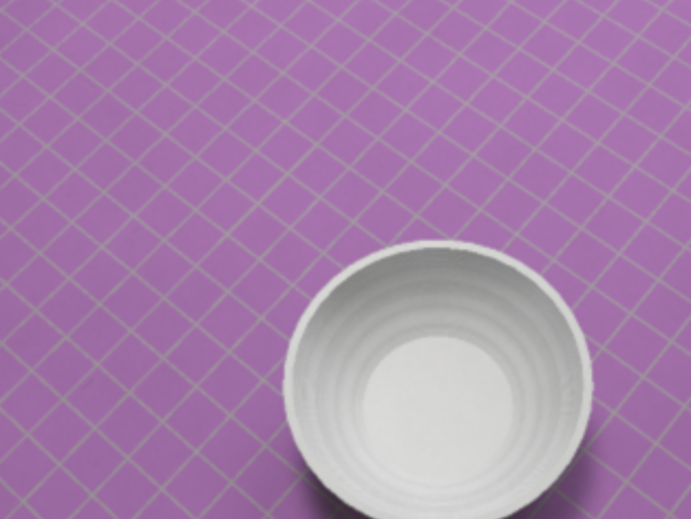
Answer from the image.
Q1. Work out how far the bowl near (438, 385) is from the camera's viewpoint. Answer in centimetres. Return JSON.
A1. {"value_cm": 40.6}

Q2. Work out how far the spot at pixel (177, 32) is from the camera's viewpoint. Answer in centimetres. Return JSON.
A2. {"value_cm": 50.2}

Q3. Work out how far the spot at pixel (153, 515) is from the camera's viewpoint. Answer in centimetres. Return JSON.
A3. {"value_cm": 39.7}

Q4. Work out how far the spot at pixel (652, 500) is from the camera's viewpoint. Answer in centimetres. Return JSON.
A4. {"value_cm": 38.2}

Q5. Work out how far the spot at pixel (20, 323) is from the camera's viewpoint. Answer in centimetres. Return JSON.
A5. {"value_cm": 44.0}

